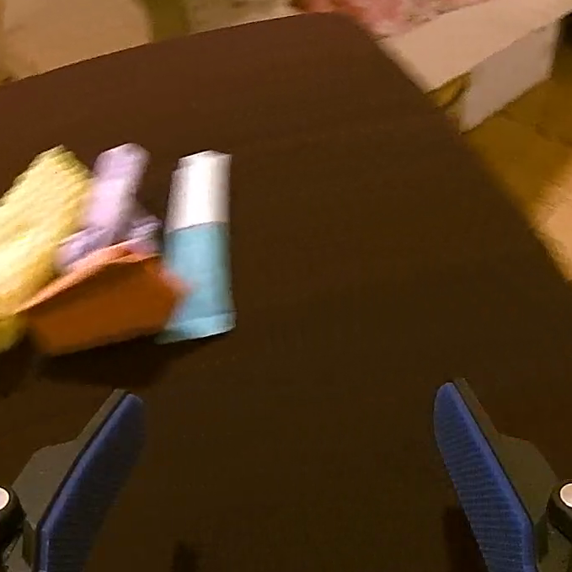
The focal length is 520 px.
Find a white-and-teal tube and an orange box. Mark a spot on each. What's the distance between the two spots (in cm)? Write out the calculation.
White-and-teal tube: pixel (201, 246), depth ≈ 19.8 cm
Orange box: pixel (104, 309), depth ≈ 16.7 cm
Offset across the image ≈ 3.6 cm
Depth offset = 19.8 - 16.7 = 3.1 cm
Straight-line distance = √(offset across the image² + depth offset²) = √(3.6² + 3.1²) = 4.8 cm
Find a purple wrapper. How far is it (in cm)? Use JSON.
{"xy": [113, 195], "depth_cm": 20.6}
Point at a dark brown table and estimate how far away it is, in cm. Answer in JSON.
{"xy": [281, 221], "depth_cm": 21.2}
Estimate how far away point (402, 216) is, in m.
0.207
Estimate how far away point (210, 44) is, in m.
0.353
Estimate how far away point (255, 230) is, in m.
0.210
